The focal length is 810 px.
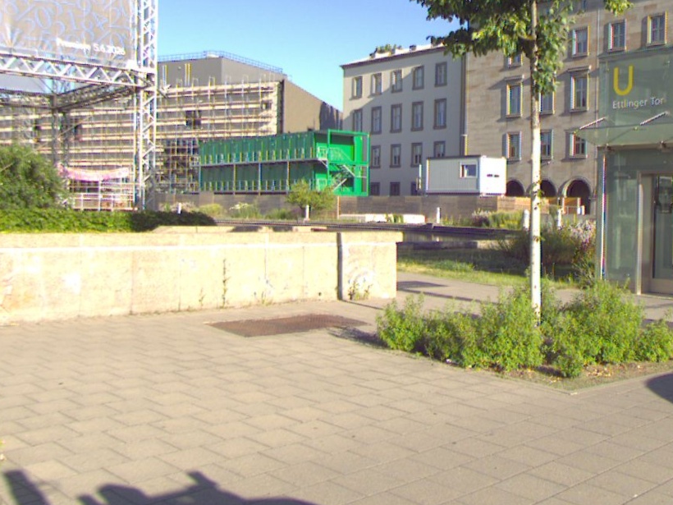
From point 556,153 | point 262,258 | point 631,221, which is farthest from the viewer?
point 556,153

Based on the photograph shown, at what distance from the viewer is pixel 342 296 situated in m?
11.5

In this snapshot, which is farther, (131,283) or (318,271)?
(318,271)

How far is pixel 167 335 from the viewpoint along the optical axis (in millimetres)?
8223

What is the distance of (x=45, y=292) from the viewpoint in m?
9.05

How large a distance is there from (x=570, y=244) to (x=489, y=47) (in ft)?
38.2

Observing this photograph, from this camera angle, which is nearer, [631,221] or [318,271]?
[318,271]

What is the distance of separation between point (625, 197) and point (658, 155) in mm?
957

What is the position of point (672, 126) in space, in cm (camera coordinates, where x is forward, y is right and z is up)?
(1306, 557, 201)

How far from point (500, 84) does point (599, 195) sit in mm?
61689

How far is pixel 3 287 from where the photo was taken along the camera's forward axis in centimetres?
882

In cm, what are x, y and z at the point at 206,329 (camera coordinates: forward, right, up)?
(857, -133, -76)

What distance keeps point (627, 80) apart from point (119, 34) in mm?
9790

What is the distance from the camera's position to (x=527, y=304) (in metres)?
7.55

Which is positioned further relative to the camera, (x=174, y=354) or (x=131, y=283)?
(x=131, y=283)

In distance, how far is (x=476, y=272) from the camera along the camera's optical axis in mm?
16409

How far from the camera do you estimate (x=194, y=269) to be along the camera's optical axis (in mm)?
10140

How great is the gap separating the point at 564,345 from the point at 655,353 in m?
1.22

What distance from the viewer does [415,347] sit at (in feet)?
25.9

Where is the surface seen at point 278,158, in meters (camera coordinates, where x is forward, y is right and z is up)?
(79.15, -5.46, 8.77)

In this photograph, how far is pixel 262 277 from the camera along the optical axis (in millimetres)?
10724

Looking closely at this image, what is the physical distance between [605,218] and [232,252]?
300 inches

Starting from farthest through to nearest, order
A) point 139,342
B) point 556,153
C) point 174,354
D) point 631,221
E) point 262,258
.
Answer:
1. point 556,153
2. point 631,221
3. point 262,258
4. point 139,342
5. point 174,354
